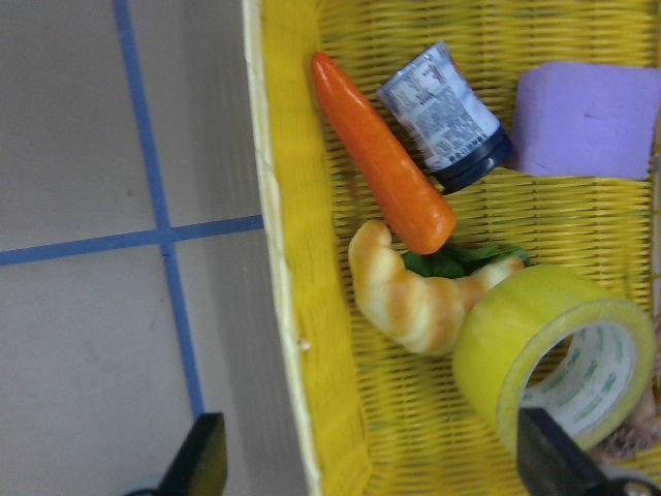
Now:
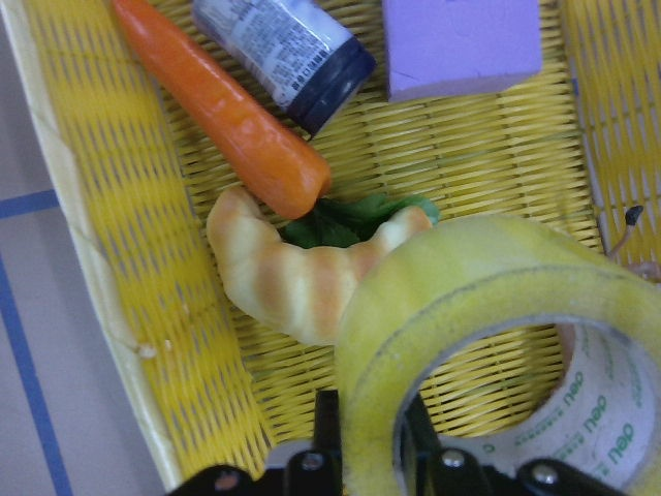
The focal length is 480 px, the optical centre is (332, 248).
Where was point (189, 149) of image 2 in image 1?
[341, 182]
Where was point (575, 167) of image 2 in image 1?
[643, 240]
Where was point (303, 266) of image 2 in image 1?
[426, 292]
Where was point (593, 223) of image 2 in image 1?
[648, 285]
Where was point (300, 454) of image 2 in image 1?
on the gripper
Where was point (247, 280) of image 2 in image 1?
[382, 298]
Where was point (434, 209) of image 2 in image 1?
[526, 257]
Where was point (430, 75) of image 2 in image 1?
[562, 172]
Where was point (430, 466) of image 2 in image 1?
on the gripper
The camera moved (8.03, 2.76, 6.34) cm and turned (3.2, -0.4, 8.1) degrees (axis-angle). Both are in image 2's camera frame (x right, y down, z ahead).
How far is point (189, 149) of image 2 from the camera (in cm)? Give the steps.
Same point in image 1: (341, 182)
Lens distortion: small
With the camera's turn undone = (341, 182) rotated by (-3.2, 0.4, -8.1) degrees = (337, 208)
Shift in x = 337 − 189 = 148 px
Pixels from centre = 337 − 332 = 5 px
Depth = (focal length × move right − pixels from centre × move ahead) ÷ shift = (480 × 8.03 − 5 × 6.34) ÷ 148 = (3854.4 − 31.7) ÷ 148 = 3822.7 ÷ 148 = 25.8 cm
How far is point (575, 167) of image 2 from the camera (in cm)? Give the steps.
Same point in image 1: (643, 240)
Lens distortion: small
With the camera's turn undone = (643, 240) rotated by (-3.2, 0.4, -8.1) degrees = (645, 223)
Shift in x = 645 − 575 = 70 px
Pixels from centre = 645 − 332 = 313 px
Depth = (focal length × move right − pixels from centre × move ahead) ÷ shift = (480 × 8.03 − 313 × 6.34) ÷ 70 = (3854.4 − 1984.42) ÷ 70 = 1869.98 ÷ 70 = 26.7 cm
